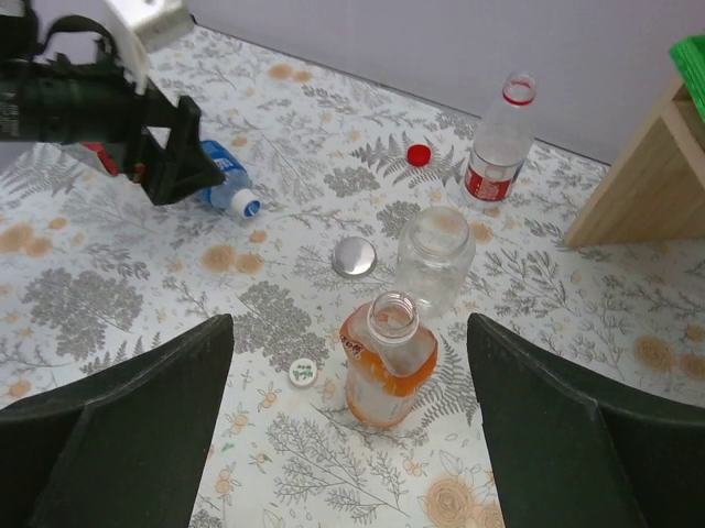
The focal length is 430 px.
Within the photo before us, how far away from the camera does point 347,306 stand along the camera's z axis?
49.0cm

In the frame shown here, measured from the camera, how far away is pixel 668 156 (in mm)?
383

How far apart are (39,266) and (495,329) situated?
0.598m

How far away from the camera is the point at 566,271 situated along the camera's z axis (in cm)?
50.0

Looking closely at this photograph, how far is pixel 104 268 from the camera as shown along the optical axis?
52.9 cm

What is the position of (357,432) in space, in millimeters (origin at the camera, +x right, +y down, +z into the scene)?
(4, 161, 423)

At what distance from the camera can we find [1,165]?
645mm

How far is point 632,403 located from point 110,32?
39.5cm

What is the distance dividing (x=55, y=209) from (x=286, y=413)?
43.1 cm

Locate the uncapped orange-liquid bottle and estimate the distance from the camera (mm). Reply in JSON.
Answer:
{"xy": [386, 369], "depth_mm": 280}

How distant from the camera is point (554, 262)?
506mm

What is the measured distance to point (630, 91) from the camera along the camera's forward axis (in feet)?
1.691

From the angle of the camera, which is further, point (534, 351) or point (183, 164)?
point (183, 164)

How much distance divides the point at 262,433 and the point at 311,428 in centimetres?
4.8

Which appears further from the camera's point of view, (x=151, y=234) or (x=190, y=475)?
(x=151, y=234)

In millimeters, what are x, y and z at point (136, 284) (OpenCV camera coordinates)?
(-260, 19, 516)

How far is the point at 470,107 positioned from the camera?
2.114ft

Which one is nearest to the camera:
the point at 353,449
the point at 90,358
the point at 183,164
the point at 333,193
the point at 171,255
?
the point at 183,164
